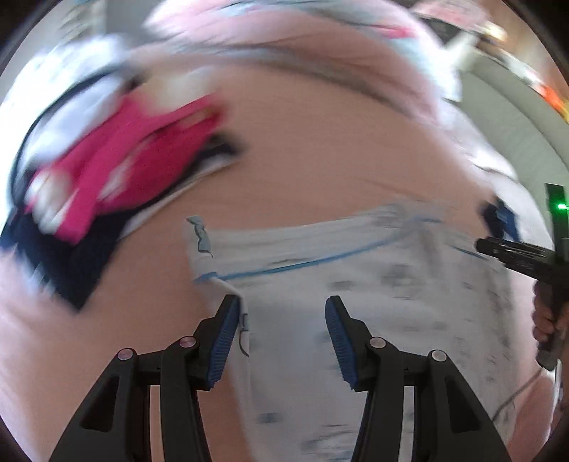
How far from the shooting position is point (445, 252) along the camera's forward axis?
197mm

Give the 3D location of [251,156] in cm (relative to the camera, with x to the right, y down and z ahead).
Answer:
(-2.9, -8.2, 20.1)

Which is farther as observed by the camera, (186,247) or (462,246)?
(462,246)

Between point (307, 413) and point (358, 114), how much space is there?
1.388 feet

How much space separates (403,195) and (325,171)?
104 millimetres

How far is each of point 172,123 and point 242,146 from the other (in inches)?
3.20

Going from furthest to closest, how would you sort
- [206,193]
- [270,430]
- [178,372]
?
[206,193], [270,430], [178,372]

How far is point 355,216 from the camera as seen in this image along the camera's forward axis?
0.621ft

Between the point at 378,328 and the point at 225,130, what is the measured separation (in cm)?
24.2

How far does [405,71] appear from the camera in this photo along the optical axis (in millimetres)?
361

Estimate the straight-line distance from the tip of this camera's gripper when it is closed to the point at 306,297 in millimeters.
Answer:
17

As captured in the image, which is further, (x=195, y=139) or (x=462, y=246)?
(x=462, y=246)

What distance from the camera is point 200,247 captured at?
0.440 ft

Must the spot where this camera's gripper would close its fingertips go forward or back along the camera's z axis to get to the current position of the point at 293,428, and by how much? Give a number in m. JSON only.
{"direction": "back", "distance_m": 0.037}

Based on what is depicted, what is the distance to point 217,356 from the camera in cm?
7.1

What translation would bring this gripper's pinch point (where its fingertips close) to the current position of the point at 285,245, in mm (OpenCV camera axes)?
(3, -32, 26)

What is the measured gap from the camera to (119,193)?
0.116 m

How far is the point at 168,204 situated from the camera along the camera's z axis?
15.0cm

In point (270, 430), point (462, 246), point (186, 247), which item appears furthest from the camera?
point (462, 246)

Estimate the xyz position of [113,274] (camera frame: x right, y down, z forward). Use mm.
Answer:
(-112, 22, 114)

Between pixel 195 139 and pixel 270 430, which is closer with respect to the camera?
pixel 270 430

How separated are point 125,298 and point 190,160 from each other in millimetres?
118

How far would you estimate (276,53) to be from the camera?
0.412 meters

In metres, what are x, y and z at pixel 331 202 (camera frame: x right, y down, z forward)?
(0.045, -0.036, 0.192)

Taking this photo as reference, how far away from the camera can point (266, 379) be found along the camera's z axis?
0.107m

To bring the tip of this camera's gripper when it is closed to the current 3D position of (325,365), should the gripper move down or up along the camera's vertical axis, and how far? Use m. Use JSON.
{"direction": "down", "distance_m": 0.040}

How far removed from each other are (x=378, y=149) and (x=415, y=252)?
0.554ft
